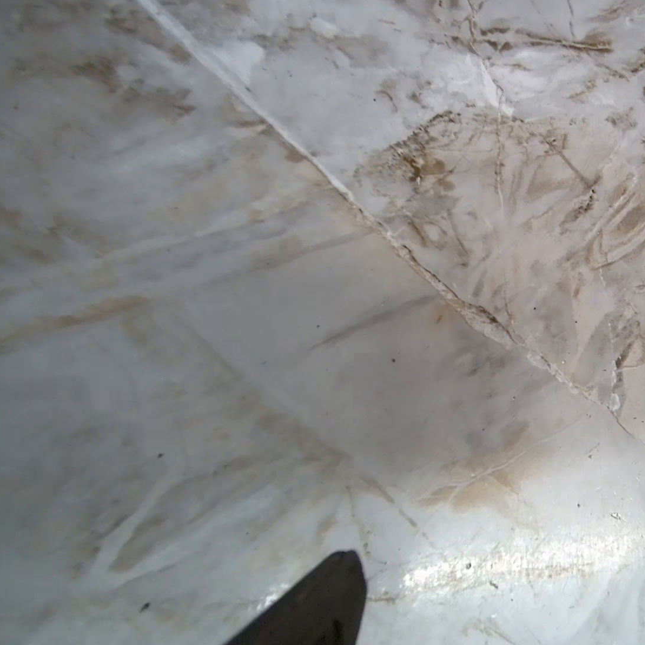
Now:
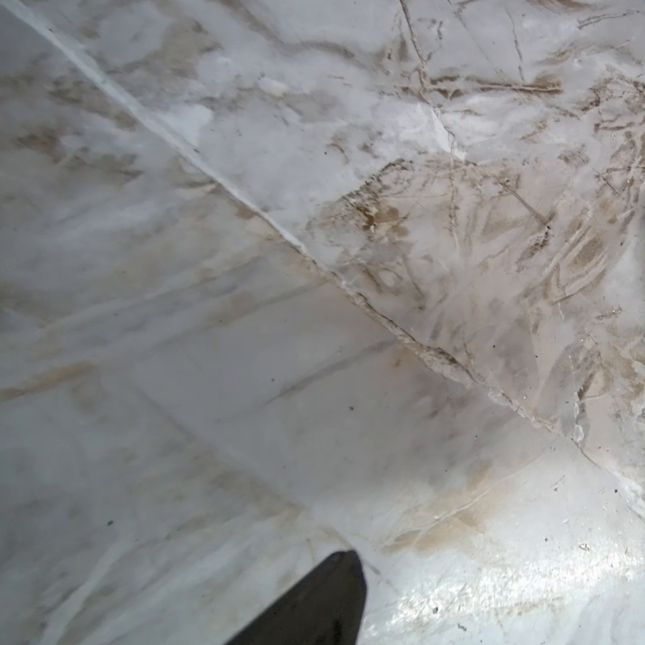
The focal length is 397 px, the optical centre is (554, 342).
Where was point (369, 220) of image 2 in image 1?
[416, 172]
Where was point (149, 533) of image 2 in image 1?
[197, 469]
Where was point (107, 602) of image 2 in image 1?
[156, 532]
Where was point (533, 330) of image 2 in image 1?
[574, 294]
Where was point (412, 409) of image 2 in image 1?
[452, 366]
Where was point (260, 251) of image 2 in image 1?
[308, 196]
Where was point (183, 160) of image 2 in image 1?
[235, 98]
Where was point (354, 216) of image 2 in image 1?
[401, 166]
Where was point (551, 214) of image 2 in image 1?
[596, 177]
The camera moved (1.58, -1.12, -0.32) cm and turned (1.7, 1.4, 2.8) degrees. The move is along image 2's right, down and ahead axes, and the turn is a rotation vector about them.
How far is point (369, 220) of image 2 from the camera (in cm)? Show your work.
In image 1: (416, 172)
Lens distortion: small, but non-square pixels can throw off triangulation
Estimated depth ≈ 19.2 cm
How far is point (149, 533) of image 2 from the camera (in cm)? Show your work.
In image 1: (197, 469)
Lens distortion: small, but non-square pixels can throw off triangulation
Estimated depth ≈ 15.1 cm
